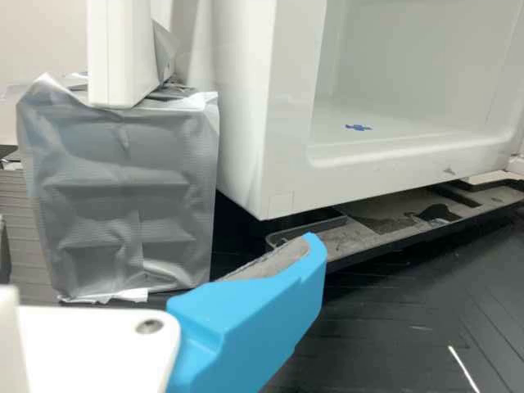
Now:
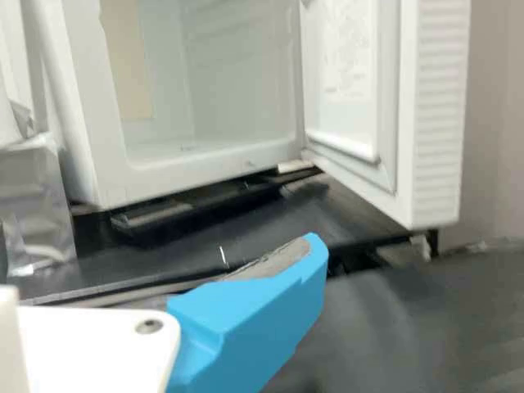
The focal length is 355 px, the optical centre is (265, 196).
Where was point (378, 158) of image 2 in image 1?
out of view
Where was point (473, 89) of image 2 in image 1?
out of view
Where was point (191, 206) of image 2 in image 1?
[378, 235]
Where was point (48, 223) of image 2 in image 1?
[181, 233]
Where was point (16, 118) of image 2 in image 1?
[156, 50]
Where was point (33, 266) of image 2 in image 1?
[148, 288]
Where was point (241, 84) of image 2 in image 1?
[434, 40]
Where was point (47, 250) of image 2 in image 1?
[172, 270]
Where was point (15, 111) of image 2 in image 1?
[156, 38]
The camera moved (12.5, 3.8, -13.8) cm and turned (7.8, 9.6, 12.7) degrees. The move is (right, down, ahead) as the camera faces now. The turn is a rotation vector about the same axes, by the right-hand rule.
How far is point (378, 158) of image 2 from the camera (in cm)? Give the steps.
Same point in image 1: out of view, so can't triangulate
Estimated depth ≈ 26.4 cm
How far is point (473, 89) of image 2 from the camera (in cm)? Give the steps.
Same point in image 1: out of view, so can't triangulate
Estimated depth ≈ 33.0 cm
